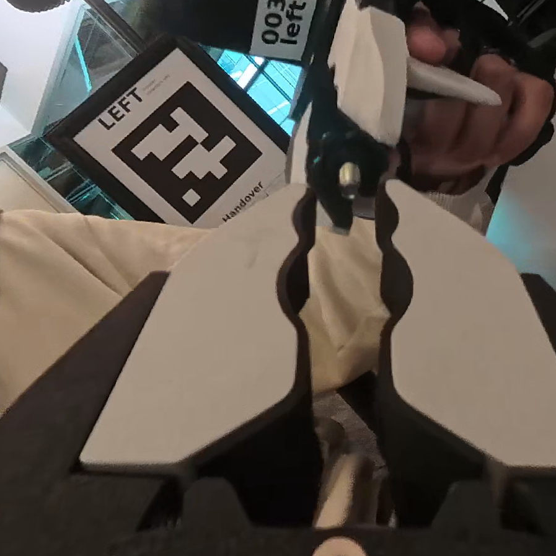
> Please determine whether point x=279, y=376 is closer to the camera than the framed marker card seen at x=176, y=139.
yep
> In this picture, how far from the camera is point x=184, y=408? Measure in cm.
7.4 centimetres or so.
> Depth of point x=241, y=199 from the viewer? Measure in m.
It's about 0.753 metres away.
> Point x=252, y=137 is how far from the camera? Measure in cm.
The camera is 75.0 centimetres from point x=252, y=137.
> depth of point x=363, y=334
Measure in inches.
18.5 inches.
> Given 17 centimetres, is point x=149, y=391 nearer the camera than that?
yep
